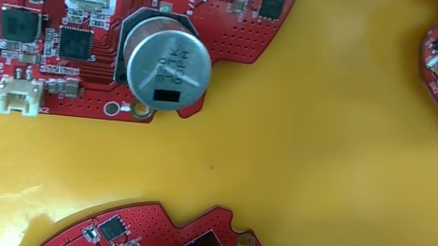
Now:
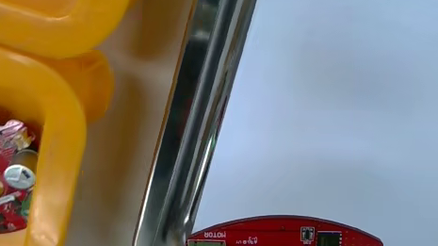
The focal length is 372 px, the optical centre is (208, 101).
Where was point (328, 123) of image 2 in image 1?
out of view
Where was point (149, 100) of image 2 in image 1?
out of view
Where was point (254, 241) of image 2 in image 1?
moved
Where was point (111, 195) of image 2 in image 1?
out of view
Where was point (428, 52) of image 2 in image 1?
out of view
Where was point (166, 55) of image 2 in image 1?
out of view
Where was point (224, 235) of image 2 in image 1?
moved
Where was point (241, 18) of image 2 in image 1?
out of view
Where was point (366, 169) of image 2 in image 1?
out of view
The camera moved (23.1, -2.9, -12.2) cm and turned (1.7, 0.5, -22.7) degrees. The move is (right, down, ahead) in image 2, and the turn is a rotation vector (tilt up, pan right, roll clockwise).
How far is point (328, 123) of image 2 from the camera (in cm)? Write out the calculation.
In image 1: out of view, so can't triangulate
Depth by eye ≈ 20.2 cm
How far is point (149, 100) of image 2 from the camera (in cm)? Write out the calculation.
In image 1: out of view, so can't triangulate
Depth by eye ≈ 20.4 cm
